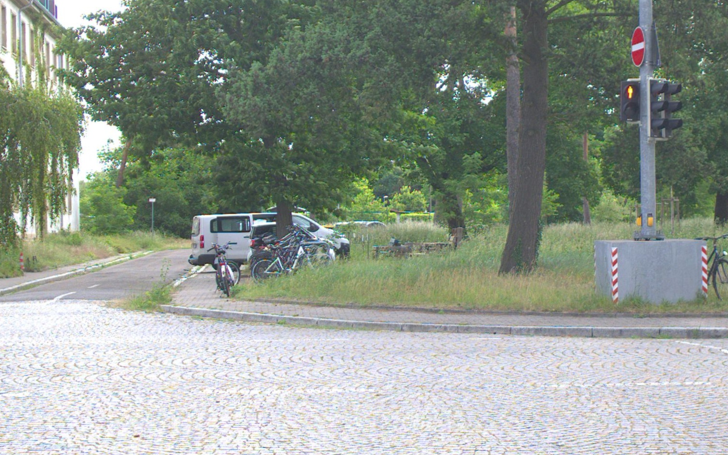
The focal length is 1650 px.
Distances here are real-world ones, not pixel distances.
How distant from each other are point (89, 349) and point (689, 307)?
9.22 metres

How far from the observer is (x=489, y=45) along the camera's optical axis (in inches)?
1243

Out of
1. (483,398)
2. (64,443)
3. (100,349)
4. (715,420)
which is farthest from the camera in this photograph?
(100,349)

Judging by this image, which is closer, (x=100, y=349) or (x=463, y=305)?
(x=100, y=349)

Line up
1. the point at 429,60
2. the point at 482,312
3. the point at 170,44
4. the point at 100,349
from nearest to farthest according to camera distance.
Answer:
the point at 100,349 → the point at 482,312 → the point at 429,60 → the point at 170,44

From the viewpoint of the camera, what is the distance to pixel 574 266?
3201 centimetres

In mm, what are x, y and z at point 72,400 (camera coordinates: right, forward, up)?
(-2443, 13835, -1443)

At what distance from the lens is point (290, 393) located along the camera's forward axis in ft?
47.0

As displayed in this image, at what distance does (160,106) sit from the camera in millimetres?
42987

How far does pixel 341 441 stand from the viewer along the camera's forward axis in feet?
36.6

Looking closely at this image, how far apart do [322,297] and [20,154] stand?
29.1 m

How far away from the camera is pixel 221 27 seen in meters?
49.2

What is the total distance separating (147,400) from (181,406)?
472 millimetres

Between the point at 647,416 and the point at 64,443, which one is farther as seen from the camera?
the point at 647,416

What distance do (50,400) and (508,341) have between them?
24.8 feet

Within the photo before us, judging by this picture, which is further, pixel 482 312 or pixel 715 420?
pixel 482 312

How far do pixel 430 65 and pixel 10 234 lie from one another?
2550 cm

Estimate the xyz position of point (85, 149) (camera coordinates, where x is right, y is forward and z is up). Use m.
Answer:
(-9.30, 55.15, 2.57)

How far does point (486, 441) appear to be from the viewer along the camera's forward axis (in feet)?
36.6

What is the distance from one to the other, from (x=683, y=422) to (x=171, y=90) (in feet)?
108

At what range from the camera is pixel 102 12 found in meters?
44.5

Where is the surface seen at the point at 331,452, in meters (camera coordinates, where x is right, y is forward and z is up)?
(-0.21, 10.69, -1.45)

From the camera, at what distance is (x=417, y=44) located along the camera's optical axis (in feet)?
93.7
